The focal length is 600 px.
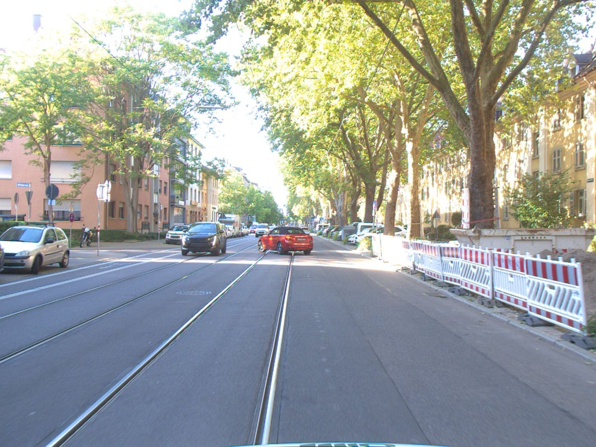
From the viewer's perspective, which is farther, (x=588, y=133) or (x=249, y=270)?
(x=588, y=133)

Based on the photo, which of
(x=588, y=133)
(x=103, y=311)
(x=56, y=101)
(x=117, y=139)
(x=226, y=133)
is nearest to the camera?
(x=103, y=311)

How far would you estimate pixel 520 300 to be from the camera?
11.0m

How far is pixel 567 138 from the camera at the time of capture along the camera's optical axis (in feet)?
130

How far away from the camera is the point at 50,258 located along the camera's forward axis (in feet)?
66.3

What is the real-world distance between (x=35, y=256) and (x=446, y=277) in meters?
12.6

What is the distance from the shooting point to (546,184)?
3512cm

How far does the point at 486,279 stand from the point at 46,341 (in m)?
8.71

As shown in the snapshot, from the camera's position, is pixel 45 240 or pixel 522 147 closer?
pixel 45 240

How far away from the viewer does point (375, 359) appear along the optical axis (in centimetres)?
685

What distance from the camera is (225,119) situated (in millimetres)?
48450

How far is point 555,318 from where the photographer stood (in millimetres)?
9293

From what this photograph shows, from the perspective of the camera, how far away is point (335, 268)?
2180 cm

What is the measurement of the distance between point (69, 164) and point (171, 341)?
44.2 metres

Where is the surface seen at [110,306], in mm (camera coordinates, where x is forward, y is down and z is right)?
(11252, 1467, -3468)

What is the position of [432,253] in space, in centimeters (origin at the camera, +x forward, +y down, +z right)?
(1733, 84, 389)

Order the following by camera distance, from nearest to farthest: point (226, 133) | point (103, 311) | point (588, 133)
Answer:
point (103, 311)
point (588, 133)
point (226, 133)

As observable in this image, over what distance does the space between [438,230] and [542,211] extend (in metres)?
28.3

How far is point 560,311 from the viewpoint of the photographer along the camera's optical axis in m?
9.18

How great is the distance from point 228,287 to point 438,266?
5.92 meters

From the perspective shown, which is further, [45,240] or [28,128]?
[28,128]

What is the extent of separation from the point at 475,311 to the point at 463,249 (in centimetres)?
268

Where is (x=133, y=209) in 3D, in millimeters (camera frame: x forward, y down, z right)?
(48217, -1041, -13051)
